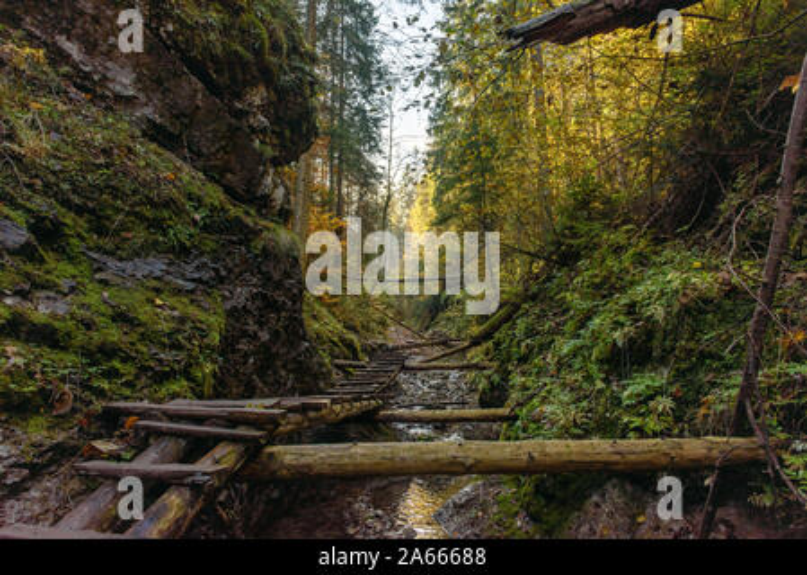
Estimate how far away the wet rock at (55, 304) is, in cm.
277.9
